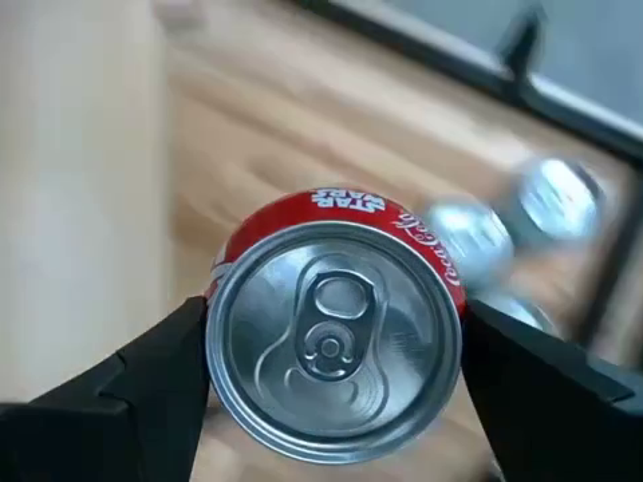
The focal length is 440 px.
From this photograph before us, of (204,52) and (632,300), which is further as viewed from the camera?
(204,52)

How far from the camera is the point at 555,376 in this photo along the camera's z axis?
0.227 ft

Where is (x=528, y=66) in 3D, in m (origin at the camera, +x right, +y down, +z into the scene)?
(0.192, -0.163, 0.408)

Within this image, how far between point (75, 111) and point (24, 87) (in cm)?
4.2

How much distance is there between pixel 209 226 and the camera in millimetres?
414

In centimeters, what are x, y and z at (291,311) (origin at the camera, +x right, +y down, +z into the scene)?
(-0.6, 1.4, 8.6)

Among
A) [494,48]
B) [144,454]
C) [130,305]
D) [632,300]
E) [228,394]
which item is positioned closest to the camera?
[144,454]

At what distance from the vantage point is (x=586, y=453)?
0.06m

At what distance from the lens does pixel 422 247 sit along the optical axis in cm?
8.7

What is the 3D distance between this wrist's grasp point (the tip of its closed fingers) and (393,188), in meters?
0.32

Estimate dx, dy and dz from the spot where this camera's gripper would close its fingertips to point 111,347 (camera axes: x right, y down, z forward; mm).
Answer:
(-129, 44, 138)

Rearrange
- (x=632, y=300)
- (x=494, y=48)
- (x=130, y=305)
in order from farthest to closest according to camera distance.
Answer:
1. (x=494, y=48)
2. (x=632, y=300)
3. (x=130, y=305)

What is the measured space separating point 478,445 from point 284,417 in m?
0.35

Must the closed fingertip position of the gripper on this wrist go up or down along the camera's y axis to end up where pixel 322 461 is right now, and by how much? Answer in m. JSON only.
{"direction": "down", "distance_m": 0.026}

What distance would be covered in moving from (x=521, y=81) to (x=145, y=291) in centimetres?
38.3

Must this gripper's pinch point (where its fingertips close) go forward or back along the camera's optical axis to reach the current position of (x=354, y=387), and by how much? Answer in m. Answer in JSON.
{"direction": "back", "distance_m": 0.022}

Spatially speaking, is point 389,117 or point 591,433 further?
point 389,117

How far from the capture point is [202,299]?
98 millimetres

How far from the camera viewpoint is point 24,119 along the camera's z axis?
0.28m

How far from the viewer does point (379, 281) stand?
0.09 metres

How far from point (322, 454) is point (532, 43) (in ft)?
1.42

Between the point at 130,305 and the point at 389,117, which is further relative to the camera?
the point at 389,117

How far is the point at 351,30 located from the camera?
0.45 m

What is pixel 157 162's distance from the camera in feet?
0.89

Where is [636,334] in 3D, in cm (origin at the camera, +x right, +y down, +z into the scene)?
(27.4, 8.1, 38.4)

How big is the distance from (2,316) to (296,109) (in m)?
0.31

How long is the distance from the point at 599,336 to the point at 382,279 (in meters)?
0.38
